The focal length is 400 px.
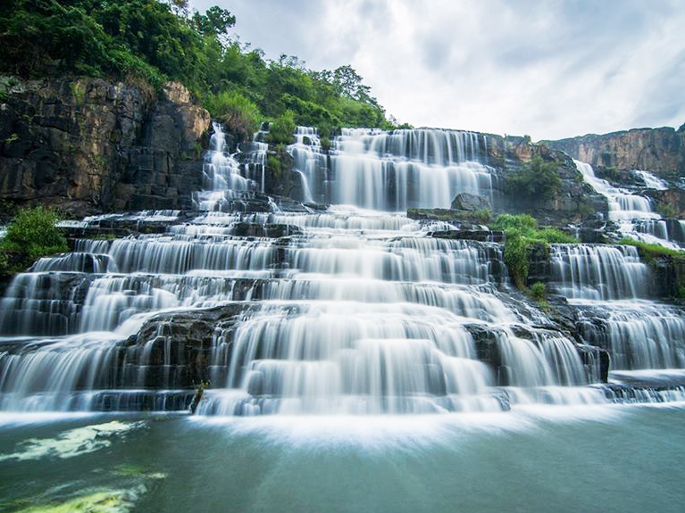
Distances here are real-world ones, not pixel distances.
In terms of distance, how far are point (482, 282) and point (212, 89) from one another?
2591cm

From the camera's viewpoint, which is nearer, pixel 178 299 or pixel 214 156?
pixel 178 299

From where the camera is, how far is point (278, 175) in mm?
21856

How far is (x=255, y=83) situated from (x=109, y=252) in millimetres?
26284

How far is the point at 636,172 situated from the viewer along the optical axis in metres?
29.7

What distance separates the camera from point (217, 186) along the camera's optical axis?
20.3 m

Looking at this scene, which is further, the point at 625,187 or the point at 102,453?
the point at 625,187

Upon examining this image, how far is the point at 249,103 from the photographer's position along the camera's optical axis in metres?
26.4

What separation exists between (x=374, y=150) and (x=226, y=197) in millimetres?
10990

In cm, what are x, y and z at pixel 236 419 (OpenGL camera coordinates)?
(-174, -270, -674)

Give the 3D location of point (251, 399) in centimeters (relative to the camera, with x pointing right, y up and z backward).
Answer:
(-158, -249, -710)

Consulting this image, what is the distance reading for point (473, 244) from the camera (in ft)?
42.9

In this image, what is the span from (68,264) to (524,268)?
13.3 meters

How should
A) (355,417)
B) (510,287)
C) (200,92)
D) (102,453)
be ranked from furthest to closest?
(200,92), (510,287), (355,417), (102,453)

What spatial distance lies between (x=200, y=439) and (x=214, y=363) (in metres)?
1.92

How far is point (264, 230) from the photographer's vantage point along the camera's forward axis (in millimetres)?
14224

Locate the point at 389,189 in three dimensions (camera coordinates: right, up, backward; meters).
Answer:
(2.82, 3.95, -23.49)

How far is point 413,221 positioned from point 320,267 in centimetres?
602

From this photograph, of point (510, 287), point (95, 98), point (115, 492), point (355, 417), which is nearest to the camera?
point (115, 492)

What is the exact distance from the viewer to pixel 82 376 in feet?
24.3

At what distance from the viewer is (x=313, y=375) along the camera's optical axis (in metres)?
7.56

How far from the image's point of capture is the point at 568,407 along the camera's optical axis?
7.50m

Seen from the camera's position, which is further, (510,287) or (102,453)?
(510,287)
